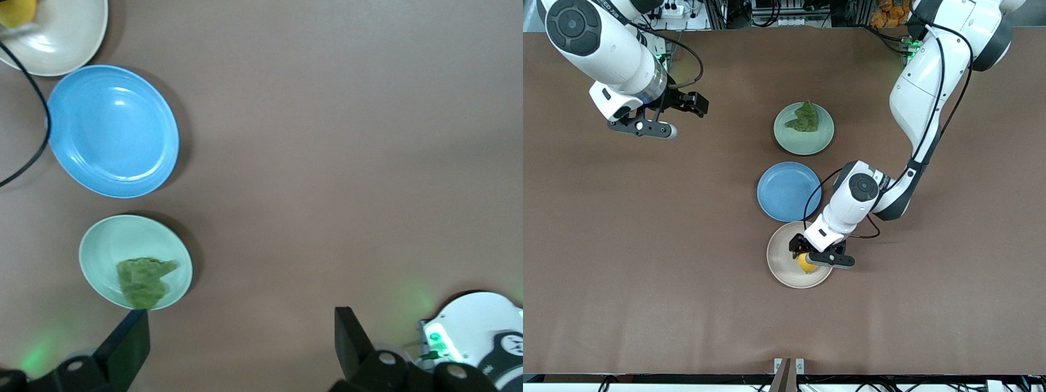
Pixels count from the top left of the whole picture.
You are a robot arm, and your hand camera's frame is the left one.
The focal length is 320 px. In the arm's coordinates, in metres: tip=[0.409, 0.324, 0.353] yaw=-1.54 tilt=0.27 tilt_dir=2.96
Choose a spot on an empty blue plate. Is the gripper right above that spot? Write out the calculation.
Empty blue plate: at (115, 132)
Where the gripper would land: (266, 150)
Error right in the image ≈ -0.232 m
Error up in the image ≈ 0.031 m
Image right, in the arm's axes = (cos(yaw), sin(yaw)) = (cos(-1.54), sin(-1.54)) = (0.031, -1.000)
Image up, in the arm's axes = (-sin(yaw), cos(yaw)) = (1.000, 0.031)
Move = error right · image right + error up · image up = -0.232 · (0.031, -1.000) + 0.031 · (1.000, 0.031) = (0.024, 0.233) m
New position = tip + move = (0.409, 0.324) + (0.024, 0.233) = (0.433, 0.557) m
Length of the move = √(0.024² + 0.233²) = 0.234 m
Lined up (within 0.02 m)? 0.234 ≥ 0.02, so no
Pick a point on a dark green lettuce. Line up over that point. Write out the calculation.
Dark green lettuce: at (144, 282)
Where the gripper would land: (266, 150)
Error right in the image ≈ -0.213 m
Error up in the image ≈ -0.224 m
Image right, in the arm's axes = (cos(yaw), sin(yaw)) = (cos(-1.54), sin(-1.54)) = (0.031, -1.000)
Image up, in the arm's axes = (-sin(yaw), cos(yaw)) = (1.000, 0.031)
Move = error right · image right + error up · image up = -0.213 · (0.031, -1.000) + (-0.224) · (1.000, 0.031) = (-0.231, 0.206) m
New position = tip + move = (0.409, 0.324) + (-0.231, 0.206) = (0.178, 0.530) m
Length of the move = √((-0.231)² + 0.206²) = 0.310 m
Lined up before moving (within 0.02 m)? 0.310 ≥ 0.02, so no
